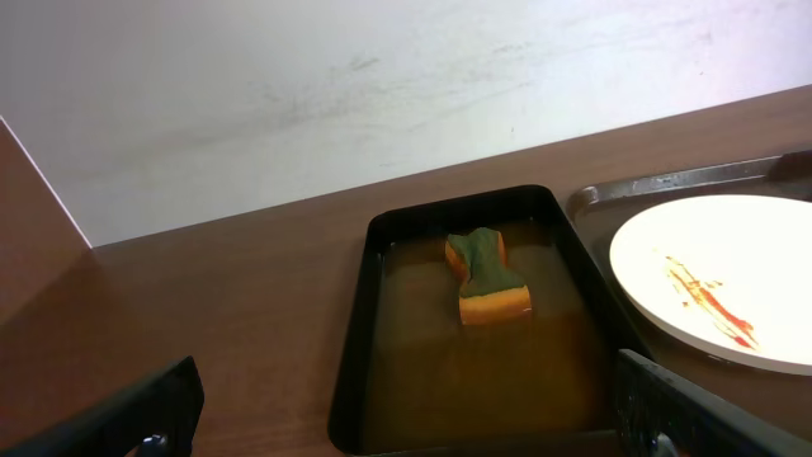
- Would an arrow drawn from the gripper pointing away from the sponge aim to the right or left?
= left
- If this photo were flipped horizontally, would the sponge appear on the right or left side of the gripper?
= left
